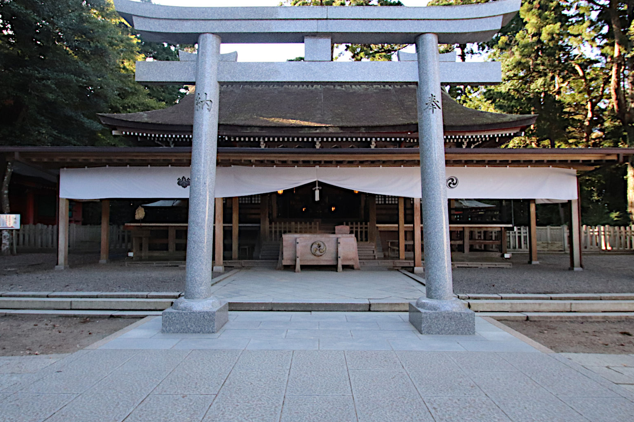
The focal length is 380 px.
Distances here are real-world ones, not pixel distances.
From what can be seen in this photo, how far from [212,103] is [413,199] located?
21.0 feet

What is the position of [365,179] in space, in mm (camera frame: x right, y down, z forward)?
(1260, -799, 9510)

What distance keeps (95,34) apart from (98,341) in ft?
53.5

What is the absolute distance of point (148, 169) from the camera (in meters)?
9.58

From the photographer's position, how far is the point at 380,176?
9468 millimetres

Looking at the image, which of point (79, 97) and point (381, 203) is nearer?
point (381, 203)

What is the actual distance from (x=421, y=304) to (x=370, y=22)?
360cm

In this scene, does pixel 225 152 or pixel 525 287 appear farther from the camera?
pixel 225 152

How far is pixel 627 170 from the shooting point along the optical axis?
58.8 ft

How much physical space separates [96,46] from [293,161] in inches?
497

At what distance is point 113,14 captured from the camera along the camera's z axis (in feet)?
64.2

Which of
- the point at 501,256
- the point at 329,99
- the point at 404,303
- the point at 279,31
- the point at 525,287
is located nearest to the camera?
the point at 279,31

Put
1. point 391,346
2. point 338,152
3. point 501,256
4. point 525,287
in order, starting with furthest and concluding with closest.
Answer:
point 501,256 → point 338,152 → point 525,287 → point 391,346

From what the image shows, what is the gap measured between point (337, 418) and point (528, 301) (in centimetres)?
490

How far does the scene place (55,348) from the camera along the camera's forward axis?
4425 millimetres

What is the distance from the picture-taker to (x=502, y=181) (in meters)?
9.39

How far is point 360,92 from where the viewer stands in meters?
15.2

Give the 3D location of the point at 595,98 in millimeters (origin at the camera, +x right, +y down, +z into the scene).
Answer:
(15084, -6085, 19845)

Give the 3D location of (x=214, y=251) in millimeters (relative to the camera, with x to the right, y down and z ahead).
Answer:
(-2862, 1134, 10662)

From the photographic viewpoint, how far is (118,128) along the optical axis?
40.7 feet

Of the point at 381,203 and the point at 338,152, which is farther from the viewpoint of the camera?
the point at 381,203

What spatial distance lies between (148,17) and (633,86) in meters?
20.4

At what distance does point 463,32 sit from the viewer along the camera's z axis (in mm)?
4719
